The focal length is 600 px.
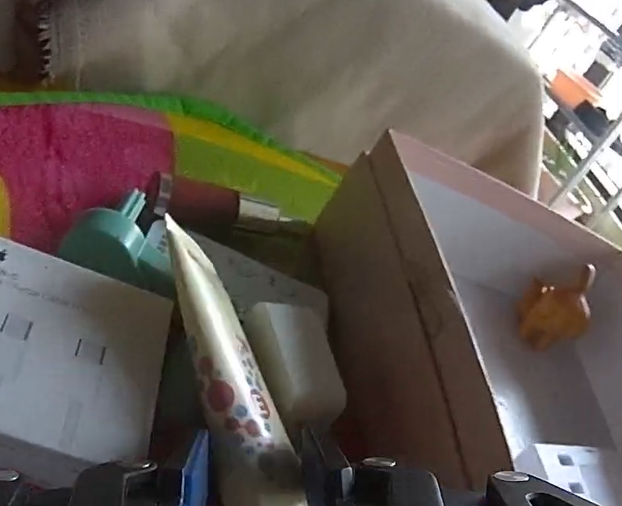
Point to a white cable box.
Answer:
(35, 364)

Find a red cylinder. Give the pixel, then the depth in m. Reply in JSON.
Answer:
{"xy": [212, 198], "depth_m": 0.257}

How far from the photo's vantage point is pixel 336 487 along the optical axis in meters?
0.10

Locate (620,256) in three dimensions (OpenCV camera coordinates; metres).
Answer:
(0.200, 0.000, 0.352)

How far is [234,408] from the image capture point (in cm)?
14.3

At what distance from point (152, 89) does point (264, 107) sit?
70 millimetres

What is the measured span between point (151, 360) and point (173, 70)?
0.21m

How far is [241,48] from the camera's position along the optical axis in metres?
0.33

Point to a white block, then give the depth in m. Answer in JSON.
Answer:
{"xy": [301, 356], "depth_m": 0.194}

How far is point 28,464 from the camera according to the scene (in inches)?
5.52

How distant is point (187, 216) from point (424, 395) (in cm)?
12.3

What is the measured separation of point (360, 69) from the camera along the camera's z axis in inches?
14.05

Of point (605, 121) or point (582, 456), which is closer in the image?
point (582, 456)

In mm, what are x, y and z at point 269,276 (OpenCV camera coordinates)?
(-17, 10, 253)

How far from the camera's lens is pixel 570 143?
2.23 metres

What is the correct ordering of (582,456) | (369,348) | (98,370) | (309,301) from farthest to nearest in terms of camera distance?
(582,456) → (309,301) → (369,348) → (98,370)

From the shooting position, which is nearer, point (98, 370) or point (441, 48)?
point (98, 370)

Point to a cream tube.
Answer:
(244, 388)

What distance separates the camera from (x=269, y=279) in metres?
0.25

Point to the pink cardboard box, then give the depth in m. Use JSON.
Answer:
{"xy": [414, 340], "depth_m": 0.210}

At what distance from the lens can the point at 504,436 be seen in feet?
0.52

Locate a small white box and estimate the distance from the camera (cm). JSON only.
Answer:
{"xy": [563, 469], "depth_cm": 25.9}
